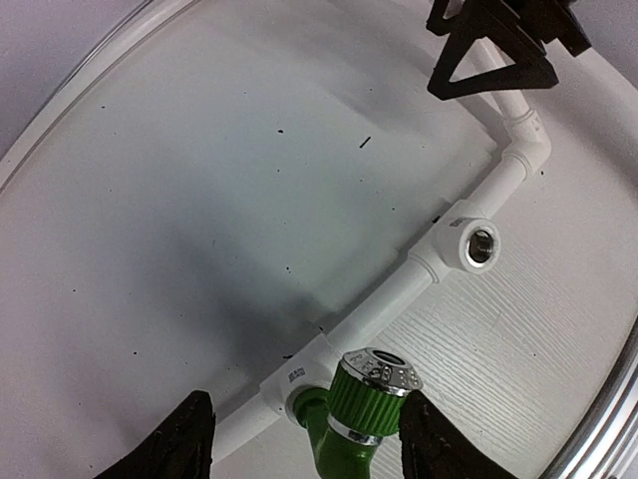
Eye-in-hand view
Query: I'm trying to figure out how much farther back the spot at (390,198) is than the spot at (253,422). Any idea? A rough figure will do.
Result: about 51 millimeters
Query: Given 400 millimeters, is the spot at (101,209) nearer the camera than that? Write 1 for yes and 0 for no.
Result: 1
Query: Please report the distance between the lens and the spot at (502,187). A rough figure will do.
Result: about 246 millimeters
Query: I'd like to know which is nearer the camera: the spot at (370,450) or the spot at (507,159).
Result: the spot at (370,450)
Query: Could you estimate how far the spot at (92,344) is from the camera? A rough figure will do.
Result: about 273 millimeters
